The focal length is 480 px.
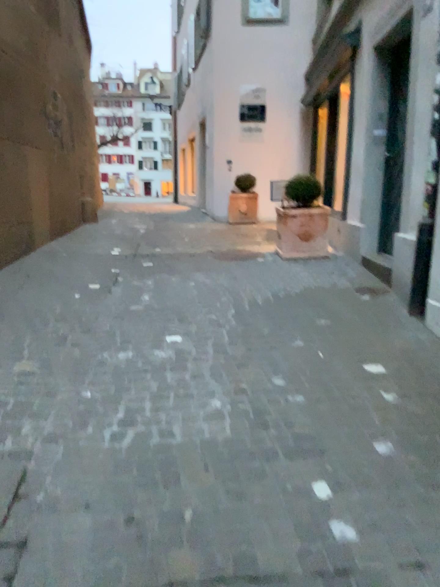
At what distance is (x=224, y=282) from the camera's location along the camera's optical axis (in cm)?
431

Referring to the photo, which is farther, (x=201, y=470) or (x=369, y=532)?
(x=201, y=470)

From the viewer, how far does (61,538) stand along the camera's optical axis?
5.07 feet

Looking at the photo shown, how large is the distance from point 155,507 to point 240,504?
0.29 m

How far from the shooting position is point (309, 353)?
2906 mm

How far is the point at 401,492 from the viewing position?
174cm

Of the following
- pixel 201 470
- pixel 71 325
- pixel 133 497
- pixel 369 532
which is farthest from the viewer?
pixel 71 325

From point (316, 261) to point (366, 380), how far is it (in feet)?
8.07

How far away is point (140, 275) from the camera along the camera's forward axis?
15.0 ft

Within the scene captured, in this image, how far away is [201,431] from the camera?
2.13m

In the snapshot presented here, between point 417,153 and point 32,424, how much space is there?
3106 mm

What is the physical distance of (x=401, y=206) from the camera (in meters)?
3.88

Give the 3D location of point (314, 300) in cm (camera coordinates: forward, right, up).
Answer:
(380, 75, -10)

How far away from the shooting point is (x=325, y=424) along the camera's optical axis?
217 cm

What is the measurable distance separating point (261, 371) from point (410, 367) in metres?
0.86

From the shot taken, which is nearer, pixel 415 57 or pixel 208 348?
pixel 208 348

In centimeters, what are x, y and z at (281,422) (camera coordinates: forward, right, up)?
(219, 28, -61)

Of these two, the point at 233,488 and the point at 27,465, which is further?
the point at 27,465

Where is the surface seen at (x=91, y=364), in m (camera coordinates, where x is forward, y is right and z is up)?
(2.80, -0.74, -0.45)

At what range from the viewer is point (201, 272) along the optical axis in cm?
461

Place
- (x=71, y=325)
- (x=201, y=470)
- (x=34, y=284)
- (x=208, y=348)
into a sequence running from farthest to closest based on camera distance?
(x=34, y=284)
(x=71, y=325)
(x=208, y=348)
(x=201, y=470)

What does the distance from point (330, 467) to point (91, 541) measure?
35.7 inches

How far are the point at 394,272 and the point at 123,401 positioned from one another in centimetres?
247
